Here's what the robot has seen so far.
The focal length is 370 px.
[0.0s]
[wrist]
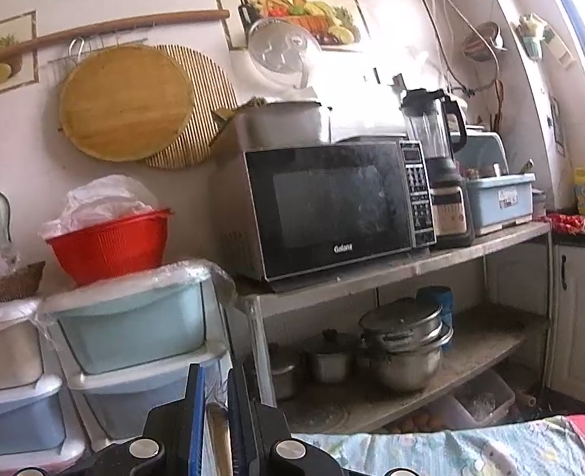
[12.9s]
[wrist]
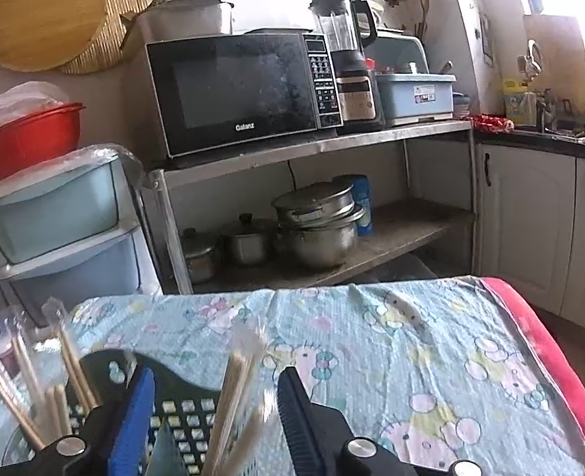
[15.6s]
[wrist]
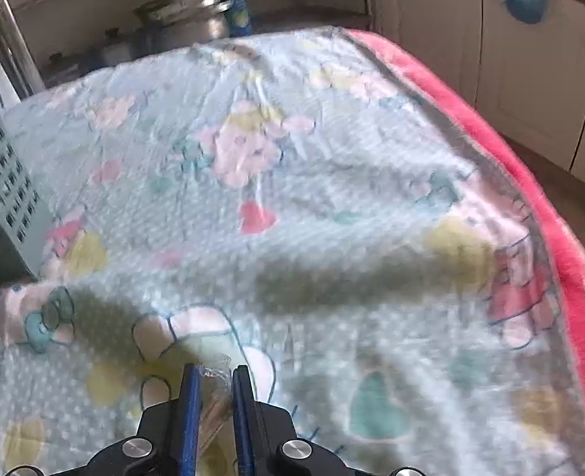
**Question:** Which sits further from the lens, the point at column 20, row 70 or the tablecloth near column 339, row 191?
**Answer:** the point at column 20, row 70

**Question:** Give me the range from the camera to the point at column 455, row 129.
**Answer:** approx. 267 millimetres

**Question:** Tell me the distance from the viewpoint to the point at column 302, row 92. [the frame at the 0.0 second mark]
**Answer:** approx. 1089 millimetres

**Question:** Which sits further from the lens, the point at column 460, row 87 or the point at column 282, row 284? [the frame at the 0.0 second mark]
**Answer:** the point at column 460, row 87

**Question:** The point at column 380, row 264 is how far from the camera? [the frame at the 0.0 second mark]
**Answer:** approx. 809 millimetres

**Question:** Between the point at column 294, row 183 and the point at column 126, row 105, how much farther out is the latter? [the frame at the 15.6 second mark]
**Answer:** approx. 130 millimetres

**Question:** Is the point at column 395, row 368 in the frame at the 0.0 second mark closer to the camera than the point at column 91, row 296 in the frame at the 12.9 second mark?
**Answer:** no

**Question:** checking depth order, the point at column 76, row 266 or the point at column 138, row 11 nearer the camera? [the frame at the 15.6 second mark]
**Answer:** the point at column 76, row 266

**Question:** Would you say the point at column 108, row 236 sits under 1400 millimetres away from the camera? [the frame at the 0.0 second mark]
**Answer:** yes

